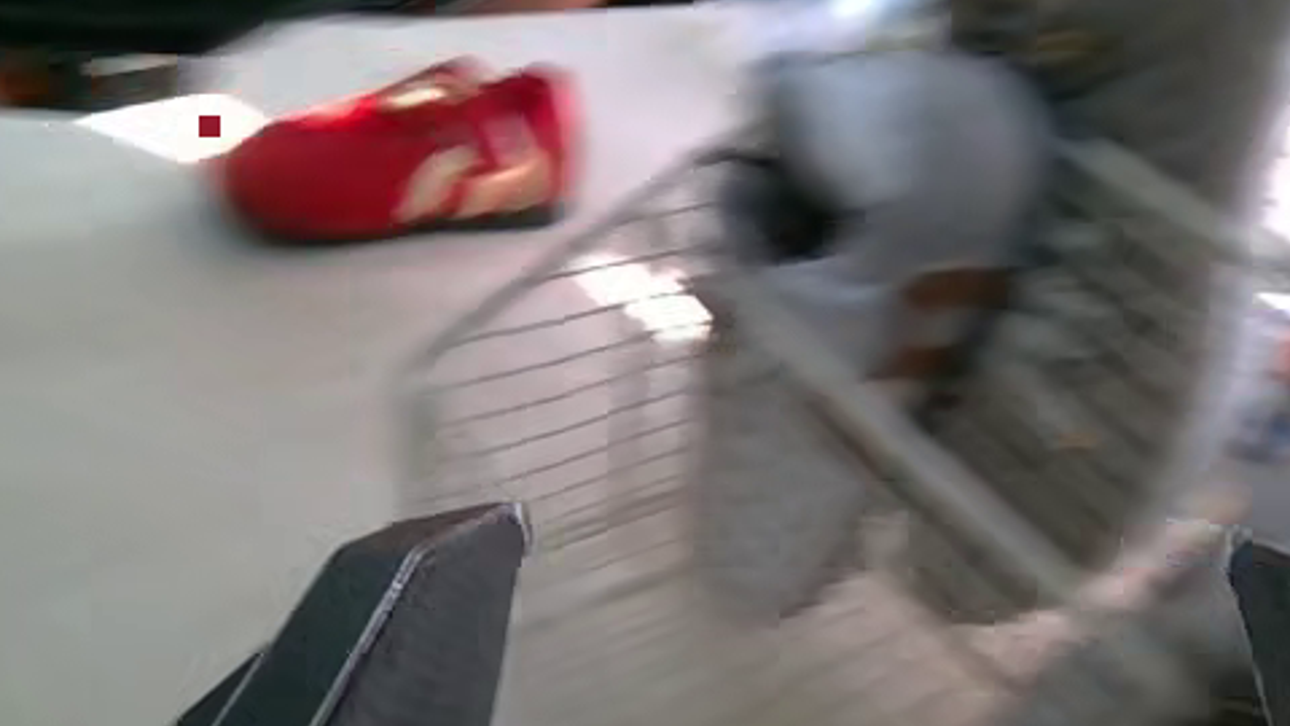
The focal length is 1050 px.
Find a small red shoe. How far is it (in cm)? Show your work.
Pixel: (404, 146)
Endpoints: (215, 170), (576, 134)
Span in pixels = √((576 − 215)² + (170 − 134)²) = 363 px
True span ≈ 15.0 cm
Depth = focal length × true span / span in pixels = 1050 × 15.0 / 363 = 43.4 cm
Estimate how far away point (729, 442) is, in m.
0.27
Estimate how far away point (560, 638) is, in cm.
32.9
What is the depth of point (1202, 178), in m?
0.23
